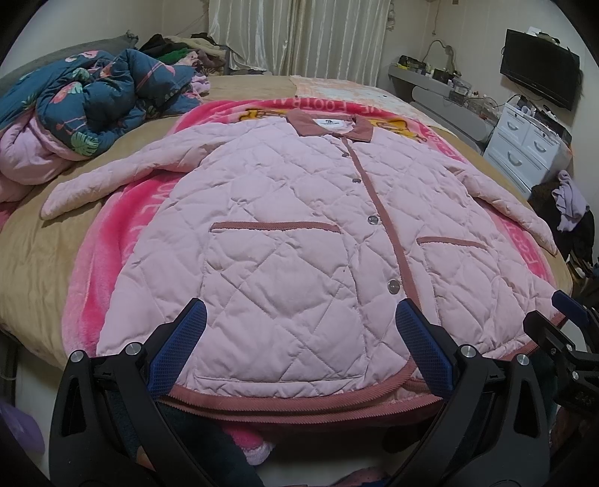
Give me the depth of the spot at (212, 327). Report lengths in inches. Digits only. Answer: 6.9
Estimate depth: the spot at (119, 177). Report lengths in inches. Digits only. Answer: 12.8
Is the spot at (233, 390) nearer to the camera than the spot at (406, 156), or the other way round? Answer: spot at (233, 390)
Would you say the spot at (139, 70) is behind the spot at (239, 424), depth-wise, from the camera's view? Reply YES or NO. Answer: YES.
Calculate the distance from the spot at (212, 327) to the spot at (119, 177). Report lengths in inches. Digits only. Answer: 14.1
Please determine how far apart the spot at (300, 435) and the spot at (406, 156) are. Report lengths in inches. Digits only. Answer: 21.1
